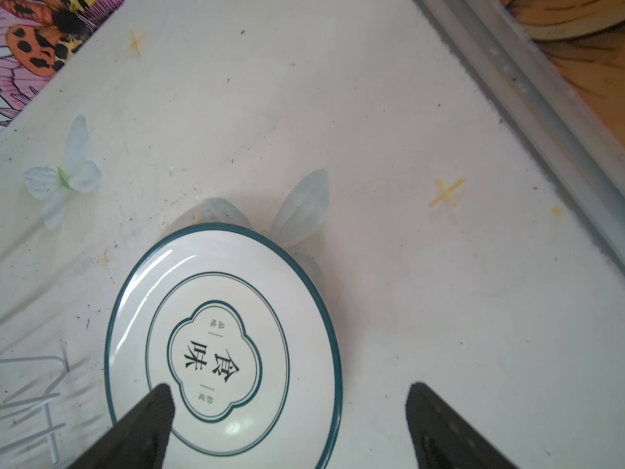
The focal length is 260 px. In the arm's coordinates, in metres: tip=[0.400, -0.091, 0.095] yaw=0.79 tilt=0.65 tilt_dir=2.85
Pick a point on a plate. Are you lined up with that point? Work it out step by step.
Plate: at (220, 328)
Spot straight below the gripper: (322, 352)
Error right in the picture ≈ -0.074 m
Error up in the picture ≈ 0.008 m
Picture right, in the arm's axes = (cos(yaw), sin(yaw)) = (cos(0.79), sin(0.79)) = (0.704, 0.710)
Picture up, in the arm's axes = (-sin(yaw), cos(yaw)) = (-0.710, 0.704)
Move = error right × picture right + error up × picture up = -0.074 × (0.704, 0.710) + 0.008 × (-0.710, 0.704) = (-0.058, -0.047) m
Goal = tip + move = (0.400, -0.091) + (-0.058, -0.047) = (0.342, -0.138) m
Distance to move = √((-0.058)² + (-0.047)²) = 0.075 m
Lined up (within 0.02 m)? 0.075 ≥ 0.02, so no
